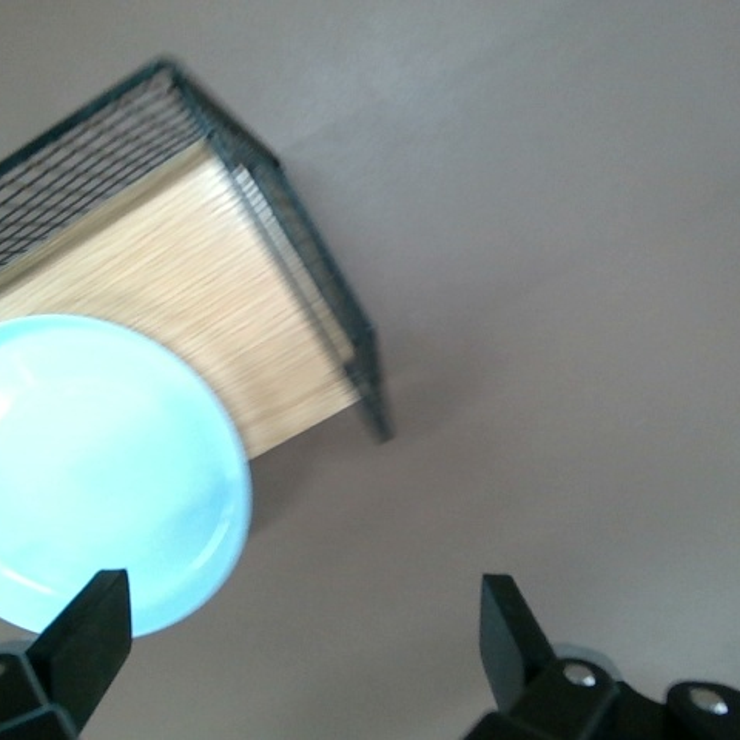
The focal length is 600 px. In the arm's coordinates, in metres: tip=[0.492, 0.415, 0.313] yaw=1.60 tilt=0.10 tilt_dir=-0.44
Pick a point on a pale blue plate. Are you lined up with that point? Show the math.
Pale blue plate: pixel (67, 454)
Spot straight below the gripper: (351, 365)
Error right in the image: about -0.146 m
Error up in the image: about -0.014 m
Image right, in the arm's axes = (cos(yaw), sin(yaw)) = (cos(1.60), sin(1.60)) = (-0.029, 1.000)
Image up, in the arm's axes = (-sin(yaw), cos(yaw)) = (-1.000, -0.029)
Move = error right * image right + error up * image up = -0.146 * (-0.029, 1.000) + (-0.014) * (-1.000, -0.029) = (0.018, -0.146) m
Target = tip + move = (0.492, 0.415) + (0.018, -0.146) = (0.510, 0.269) m
Length of the move = sqrt(0.018^2 + (-0.146)^2) = 0.147 m
Lined up (within 0.02 m)? 0.147 >= 0.02, so no
